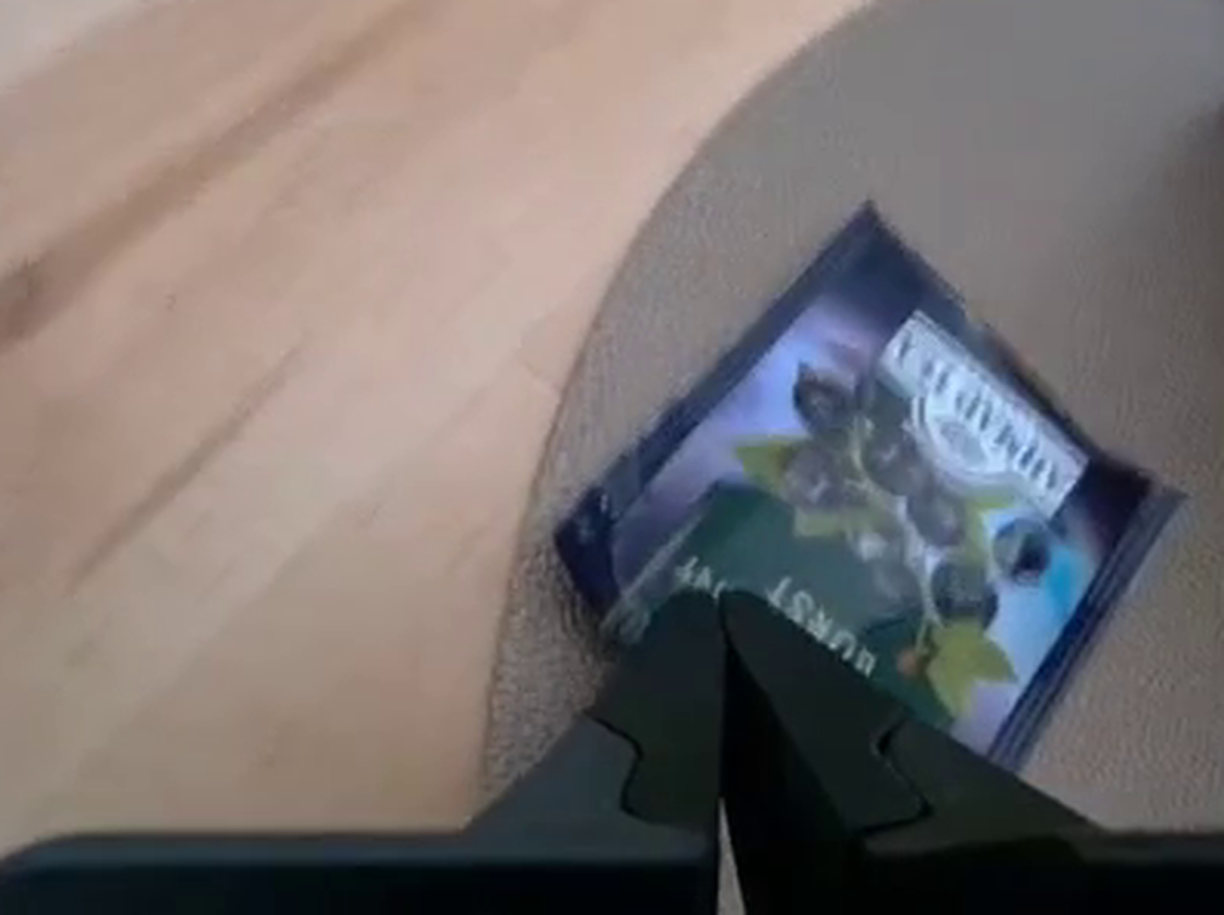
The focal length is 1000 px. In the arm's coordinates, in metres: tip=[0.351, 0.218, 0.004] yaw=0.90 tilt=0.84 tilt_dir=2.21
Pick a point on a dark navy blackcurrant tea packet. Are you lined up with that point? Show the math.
Dark navy blackcurrant tea packet: pixel (886, 475)
Going straight down, the gripper lands at: (691, 664)
Offset right in the image ≈ 0.026 m
Offset up in the image ≈ 0.026 m
Image right, in the arm's axes = (cos(yaw), sin(yaw)) = (cos(0.90), sin(0.90)) = (0.622, 0.783)
Image up, in the arm's axes = (-sin(yaw), cos(yaw)) = (-0.783, 0.622)
Move = offset right × image right + offset up × image up = 0.026 × (0.622, 0.783) + 0.026 × (-0.783, 0.622) = (-0.004, 0.037) m
New position = tip + move = (0.351, 0.218) + (-0.004, 0.037) = (0.347, 0.255) m
Distance to move = √((-0.004)² + 0.037²) = 0.037 m
Lined up (within 0.02 m)? 0.037 ≥ 0.02, so no
